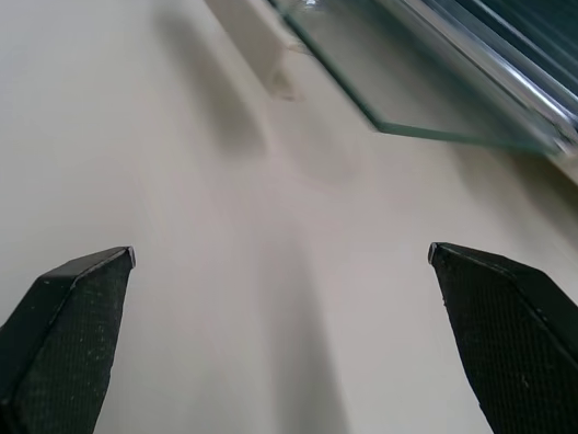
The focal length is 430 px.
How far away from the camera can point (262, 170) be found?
0.624ft

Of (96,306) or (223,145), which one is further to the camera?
(223,145)

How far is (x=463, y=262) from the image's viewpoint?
90 mm

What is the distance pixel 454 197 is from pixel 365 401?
115 mm

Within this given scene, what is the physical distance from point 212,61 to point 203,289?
0.456 feet

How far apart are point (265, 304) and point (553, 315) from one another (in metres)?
0.096

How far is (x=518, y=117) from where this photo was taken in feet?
0.722

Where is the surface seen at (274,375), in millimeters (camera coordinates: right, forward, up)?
(-5, 133, -49)

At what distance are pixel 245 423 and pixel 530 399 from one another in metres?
0.079

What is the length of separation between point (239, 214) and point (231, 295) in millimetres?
37

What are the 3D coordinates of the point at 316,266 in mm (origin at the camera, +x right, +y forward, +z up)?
(10, 164, -19)

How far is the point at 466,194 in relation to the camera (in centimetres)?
21.3

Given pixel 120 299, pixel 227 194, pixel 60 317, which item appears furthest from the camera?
pixel 227 194

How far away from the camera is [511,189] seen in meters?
0.223

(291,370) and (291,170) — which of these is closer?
(291,370)

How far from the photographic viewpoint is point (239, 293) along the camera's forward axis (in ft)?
0.488

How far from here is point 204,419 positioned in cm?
11.8

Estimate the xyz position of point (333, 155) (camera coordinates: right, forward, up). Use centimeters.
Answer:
(2.1, 20.6, 2.9)

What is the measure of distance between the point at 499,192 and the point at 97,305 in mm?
201

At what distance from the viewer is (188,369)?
12.6 cm

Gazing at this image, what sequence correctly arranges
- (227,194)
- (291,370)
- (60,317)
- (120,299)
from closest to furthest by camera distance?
(60,317) < (120,299) < (291,370) < (227,194)

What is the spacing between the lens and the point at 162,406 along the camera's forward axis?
0.115 m

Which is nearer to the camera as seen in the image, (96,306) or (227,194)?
(96,306)
